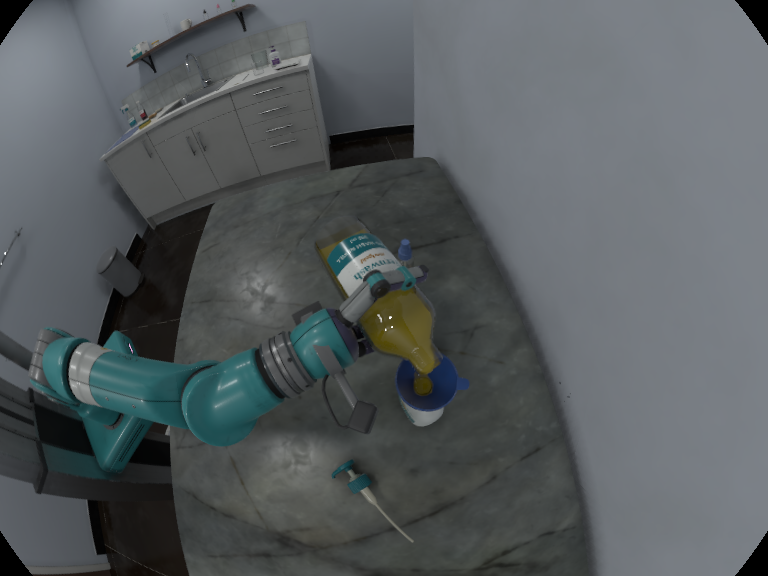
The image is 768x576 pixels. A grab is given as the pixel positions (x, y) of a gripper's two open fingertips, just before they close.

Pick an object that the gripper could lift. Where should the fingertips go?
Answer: [[298, 315], [337, 389]]

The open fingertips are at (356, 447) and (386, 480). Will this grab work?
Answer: No

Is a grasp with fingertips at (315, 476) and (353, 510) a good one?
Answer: No

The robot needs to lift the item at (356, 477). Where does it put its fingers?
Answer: [[337, 460], [364, 495]]

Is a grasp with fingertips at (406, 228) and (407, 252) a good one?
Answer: No

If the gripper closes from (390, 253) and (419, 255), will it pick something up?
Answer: Yes

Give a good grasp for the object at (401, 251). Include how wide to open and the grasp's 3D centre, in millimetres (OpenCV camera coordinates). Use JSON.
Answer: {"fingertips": [[392, 255], [417, 255]], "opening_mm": 41, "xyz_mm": [35, -54, 451]}

